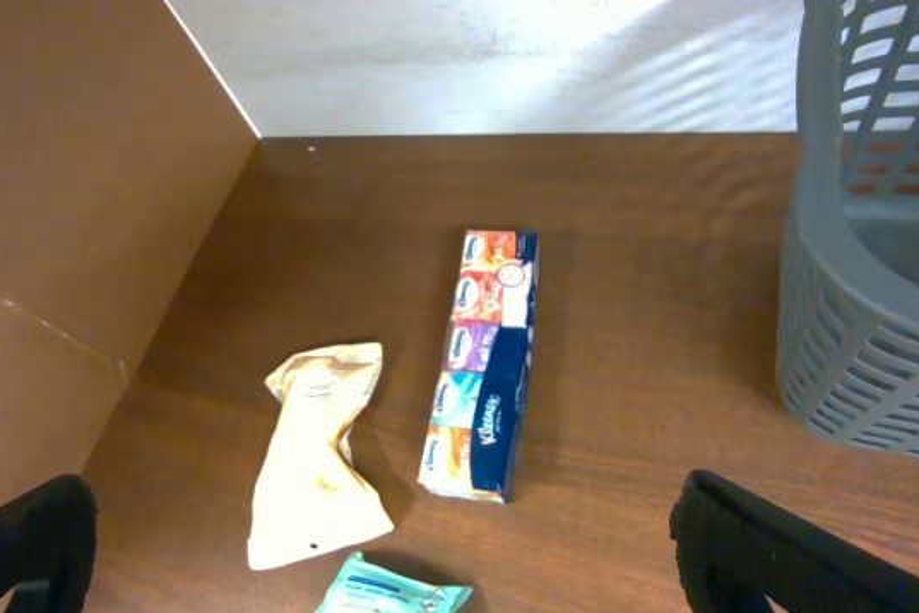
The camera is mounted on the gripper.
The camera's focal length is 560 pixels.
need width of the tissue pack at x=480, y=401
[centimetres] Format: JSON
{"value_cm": 7.7}

